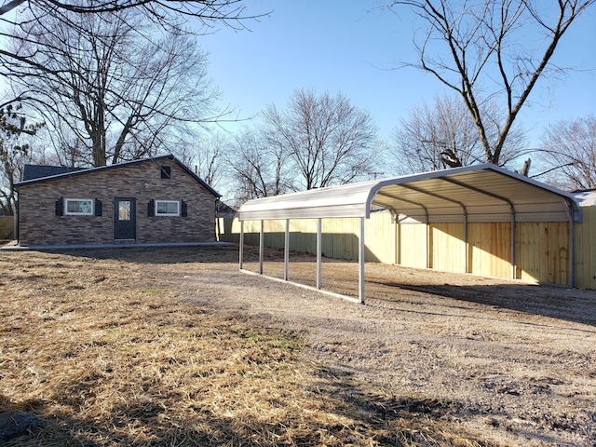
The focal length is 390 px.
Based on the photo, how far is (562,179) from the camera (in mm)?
25656

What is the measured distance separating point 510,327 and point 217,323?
12.8 feet

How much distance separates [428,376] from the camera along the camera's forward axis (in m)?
3.35

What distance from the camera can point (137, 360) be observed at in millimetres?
3605

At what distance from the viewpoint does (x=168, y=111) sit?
4.01 metres

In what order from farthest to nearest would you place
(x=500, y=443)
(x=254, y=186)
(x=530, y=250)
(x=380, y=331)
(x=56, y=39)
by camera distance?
1. (x=254, y=186)
2. (x=530, y=250)
3. (x=380, y=331)
4. (x=56, y=39)
5. (x=500, y=443)

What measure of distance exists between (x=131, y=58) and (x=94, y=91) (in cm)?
48

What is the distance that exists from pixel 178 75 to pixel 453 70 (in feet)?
42.4

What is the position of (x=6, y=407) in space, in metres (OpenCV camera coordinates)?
(-2.02, 1.28, 2.69)

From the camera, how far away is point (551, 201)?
890 centimetres

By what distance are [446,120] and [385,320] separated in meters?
23.2

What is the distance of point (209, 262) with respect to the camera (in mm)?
12922

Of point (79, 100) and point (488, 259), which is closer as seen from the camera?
point (79, 100)

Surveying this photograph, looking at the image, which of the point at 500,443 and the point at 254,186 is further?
the point at 254,186

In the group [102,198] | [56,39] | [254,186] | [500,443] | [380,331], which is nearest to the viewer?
[500,443]

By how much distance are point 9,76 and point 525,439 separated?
4894mm

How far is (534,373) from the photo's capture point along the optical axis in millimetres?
3475

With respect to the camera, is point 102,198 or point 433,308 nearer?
point 433,308

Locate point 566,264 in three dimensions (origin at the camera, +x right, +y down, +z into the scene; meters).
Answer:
(6.07, 0.91, 8.75)

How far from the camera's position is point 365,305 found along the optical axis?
6449 millimetres

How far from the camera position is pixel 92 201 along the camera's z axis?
16.9m

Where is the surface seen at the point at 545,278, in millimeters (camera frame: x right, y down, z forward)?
(5848, 1310, 9164)

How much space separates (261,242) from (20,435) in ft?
25.7
